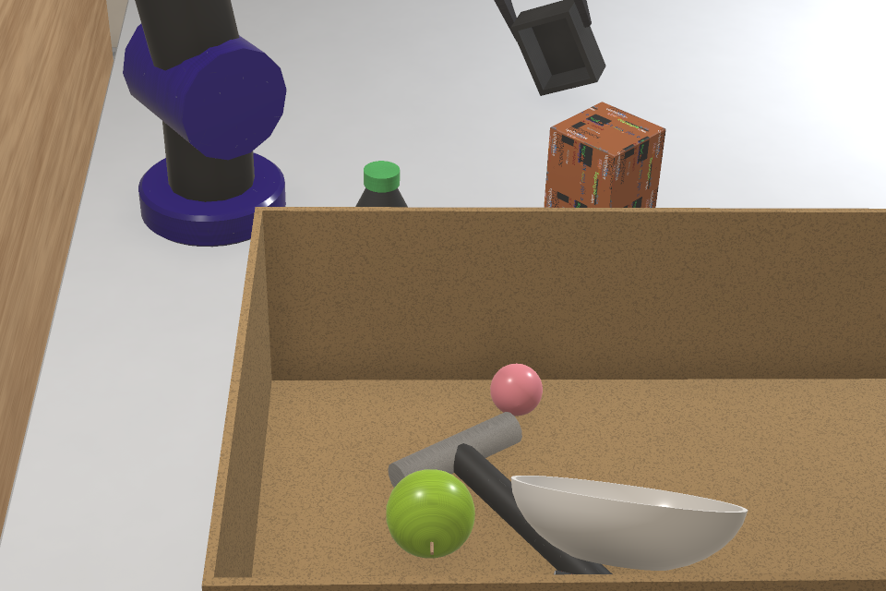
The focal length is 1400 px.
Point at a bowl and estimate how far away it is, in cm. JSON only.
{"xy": [626, 522], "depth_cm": 88.6}
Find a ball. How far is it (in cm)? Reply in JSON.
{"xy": [516, 389], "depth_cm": 112.3}
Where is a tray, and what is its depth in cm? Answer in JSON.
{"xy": [557, 47], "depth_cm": 161.6}
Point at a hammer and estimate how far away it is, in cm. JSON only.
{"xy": [489, 481], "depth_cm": 104.9}
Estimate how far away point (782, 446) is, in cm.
112.7
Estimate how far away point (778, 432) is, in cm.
114.1
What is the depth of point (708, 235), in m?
1.114
